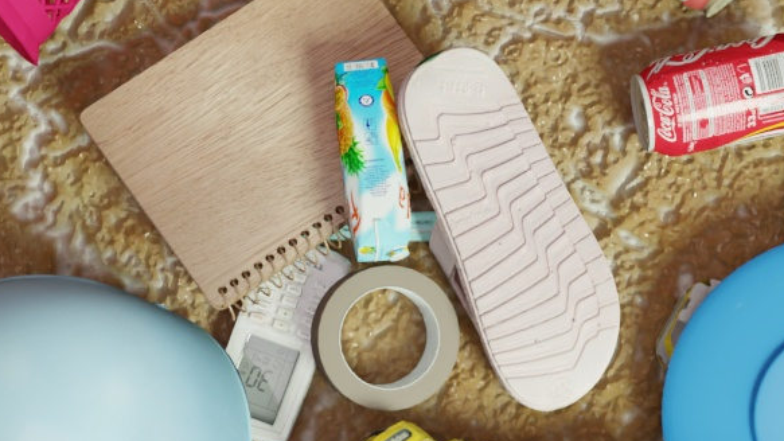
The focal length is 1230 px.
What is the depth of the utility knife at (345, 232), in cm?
83.3
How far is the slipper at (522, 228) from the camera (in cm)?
79.9
